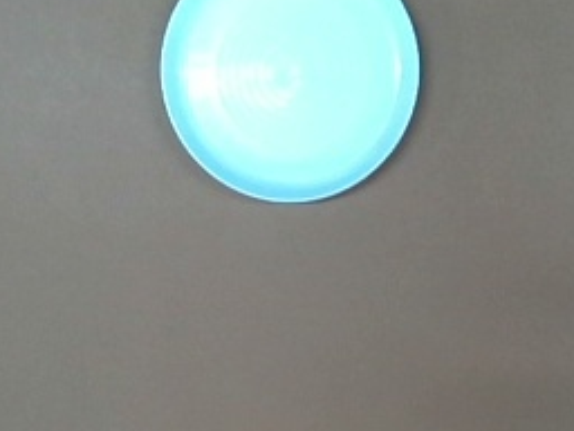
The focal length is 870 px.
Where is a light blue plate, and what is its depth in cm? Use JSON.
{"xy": [290, 46], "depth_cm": 63.4}
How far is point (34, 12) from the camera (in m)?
0.644
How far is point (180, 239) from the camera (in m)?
0.667
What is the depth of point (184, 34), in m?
0.634
